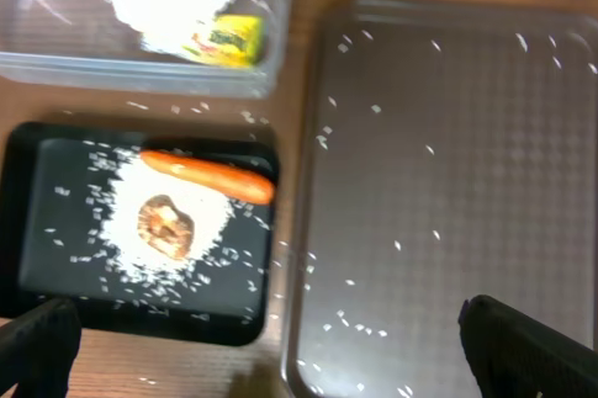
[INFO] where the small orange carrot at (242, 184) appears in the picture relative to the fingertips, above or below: above
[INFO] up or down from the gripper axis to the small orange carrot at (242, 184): down
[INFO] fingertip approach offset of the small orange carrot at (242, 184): 0.266 metres
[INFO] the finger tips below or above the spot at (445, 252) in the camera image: below
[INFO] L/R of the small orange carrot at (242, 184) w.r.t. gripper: left
